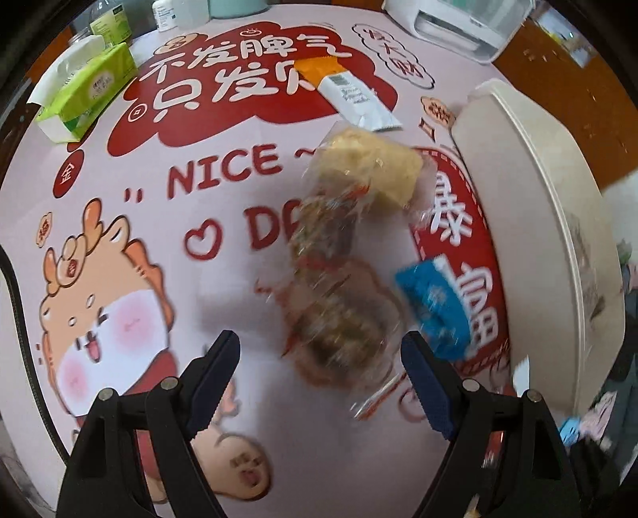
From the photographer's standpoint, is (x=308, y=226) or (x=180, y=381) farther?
(x=308, y=226)

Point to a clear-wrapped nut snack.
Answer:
(342, 330)

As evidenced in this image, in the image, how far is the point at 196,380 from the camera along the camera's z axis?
0.242 ft

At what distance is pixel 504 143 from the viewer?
0.141 metres

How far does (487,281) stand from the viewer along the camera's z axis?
0.598ft

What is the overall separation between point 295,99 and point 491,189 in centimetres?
20.5

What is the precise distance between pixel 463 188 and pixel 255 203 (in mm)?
193

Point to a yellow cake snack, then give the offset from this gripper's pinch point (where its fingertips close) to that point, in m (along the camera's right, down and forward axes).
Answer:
(375, 167), offset (0.040, -0.105, 0.024)

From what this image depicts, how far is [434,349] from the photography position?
5.63 inches

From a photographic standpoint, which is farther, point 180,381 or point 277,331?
point 277,331

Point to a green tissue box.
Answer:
(87, 92)

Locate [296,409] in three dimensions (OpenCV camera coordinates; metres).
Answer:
(-0.014, 0.091, 0.142)

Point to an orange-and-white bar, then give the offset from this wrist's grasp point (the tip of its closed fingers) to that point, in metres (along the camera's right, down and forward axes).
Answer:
(347, 92), offset (0.028, -0.200, 0.053)

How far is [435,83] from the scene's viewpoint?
0.801 feet

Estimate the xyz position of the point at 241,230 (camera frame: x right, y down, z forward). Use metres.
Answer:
(-0.052, -0.028, 0.162)

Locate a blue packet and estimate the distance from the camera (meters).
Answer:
[438,307], 0.145 meters

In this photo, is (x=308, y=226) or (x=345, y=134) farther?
(x=345, y=134)

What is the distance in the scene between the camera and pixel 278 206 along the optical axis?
169 mm

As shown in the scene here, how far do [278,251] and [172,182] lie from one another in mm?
106

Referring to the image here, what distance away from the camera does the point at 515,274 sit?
16.1 cm

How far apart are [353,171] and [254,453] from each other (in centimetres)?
20.4

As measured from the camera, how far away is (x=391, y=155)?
157mm
